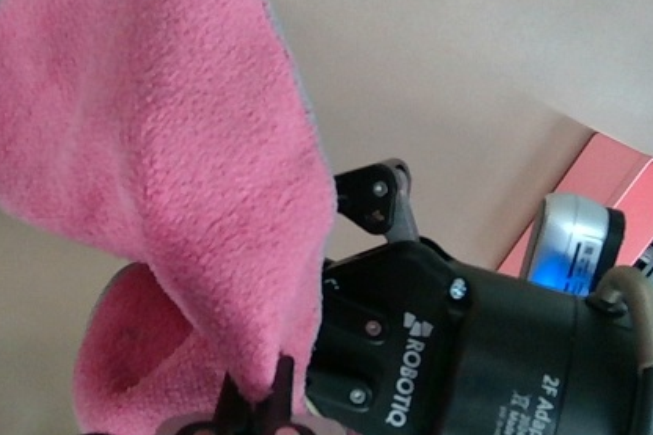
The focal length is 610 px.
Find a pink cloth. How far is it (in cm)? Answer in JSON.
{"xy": [116, 96], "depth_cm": 13.7}
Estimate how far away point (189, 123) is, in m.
0.135
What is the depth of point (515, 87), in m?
0.803
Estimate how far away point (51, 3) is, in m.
0.149
